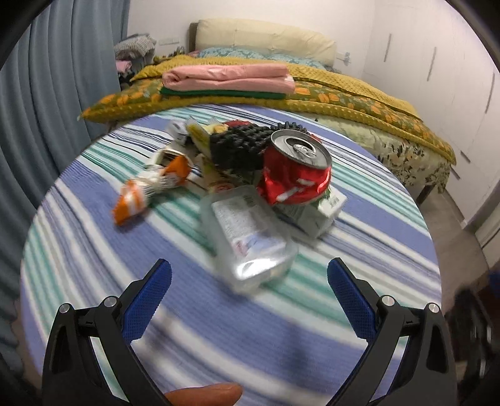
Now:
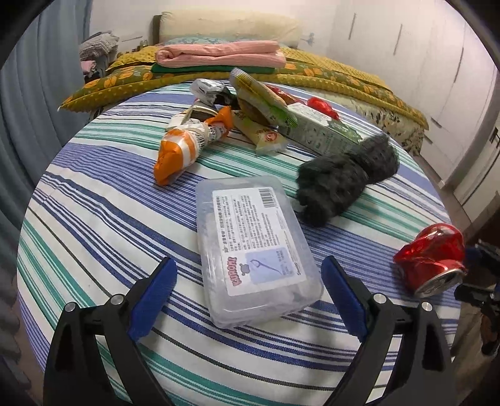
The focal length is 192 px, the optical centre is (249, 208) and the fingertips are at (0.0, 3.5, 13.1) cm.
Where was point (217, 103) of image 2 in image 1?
[187, 144]
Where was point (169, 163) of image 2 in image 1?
[120, 210]
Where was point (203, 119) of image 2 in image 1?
[164, 166]
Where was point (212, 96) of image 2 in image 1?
[181, 138]
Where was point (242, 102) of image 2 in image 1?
[199, 149]
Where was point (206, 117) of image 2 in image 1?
[167, 164]
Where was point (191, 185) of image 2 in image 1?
[139, 228]
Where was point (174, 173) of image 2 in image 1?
[126, 218]
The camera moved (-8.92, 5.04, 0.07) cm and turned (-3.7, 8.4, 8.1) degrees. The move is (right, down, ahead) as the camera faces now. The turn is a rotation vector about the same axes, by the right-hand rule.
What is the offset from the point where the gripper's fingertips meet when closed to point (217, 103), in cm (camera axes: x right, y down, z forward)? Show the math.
In image 1: (187, 144)
Lens distortion: large, but it mostly cancels out here
Corrected for the turn = (187, 144) rotated by (3.7, -8.4, -8.1) degrees = (142, 138)
Disparity in x = 142 - 217 = -75 px
Pixels from centre = 142 - 249 = -107 px
Depth = (focal length × move right - pixels from centre × move ahead) / disparity = (192 × (-8.92) - (-107) × 0.07) / (-75) = (-1712.64 - (-7.49)) / (-75) = -1705.15 / (-75) = 22.7 cm
Right of the camera ≈ -4.4 cm
Down from the camera ≈ -14.2 cm
From the fingertips = (right, down, depth) - fingertips = (-4.4, -14.2, 22.7) - (0.0, 3.5, 13.1) = (-4.4, -17.7, 9.6) cm
Between the fingers? no
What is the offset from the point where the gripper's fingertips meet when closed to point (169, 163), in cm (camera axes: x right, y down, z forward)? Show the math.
In image 1: (120, 210)
Lens distortion: too large to triangulate
Depth ≈ 14.3 cm
Right of the camera ≈ -6.5 cm
Down from the camera ≈ -3.7 cm
From the fingertips = (right, down, depth) - fingertips = (-6.5, -3.7, 14.3) - (0.0, 3.5, 13.1) = (-6.5, -7.2, 1.2) cm
Between the fingers? no
